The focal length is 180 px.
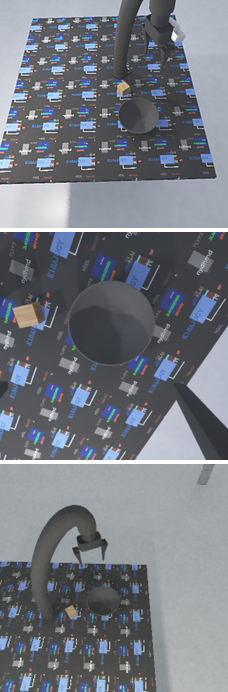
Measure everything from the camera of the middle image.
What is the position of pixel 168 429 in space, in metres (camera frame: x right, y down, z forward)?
(0.433, 0.668, 1.493)

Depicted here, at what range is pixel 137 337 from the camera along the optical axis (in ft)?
1.478

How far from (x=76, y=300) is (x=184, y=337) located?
11.22 inches

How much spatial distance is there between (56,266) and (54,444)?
1.757 ft

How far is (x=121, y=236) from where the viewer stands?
398 millimetres

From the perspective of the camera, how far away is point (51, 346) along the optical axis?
478 mm

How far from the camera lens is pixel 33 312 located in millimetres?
401

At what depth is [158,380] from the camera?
524 mm

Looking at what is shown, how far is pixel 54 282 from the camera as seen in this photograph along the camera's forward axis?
0.425 m

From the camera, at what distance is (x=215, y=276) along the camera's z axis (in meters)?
0.434

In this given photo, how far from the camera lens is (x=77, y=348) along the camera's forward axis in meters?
0.415

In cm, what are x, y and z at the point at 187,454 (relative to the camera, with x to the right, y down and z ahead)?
(62.2, 92.6, 159.4)

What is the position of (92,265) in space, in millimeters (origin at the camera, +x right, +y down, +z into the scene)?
(-48, -181, 415)

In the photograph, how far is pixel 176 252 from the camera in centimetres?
41.3
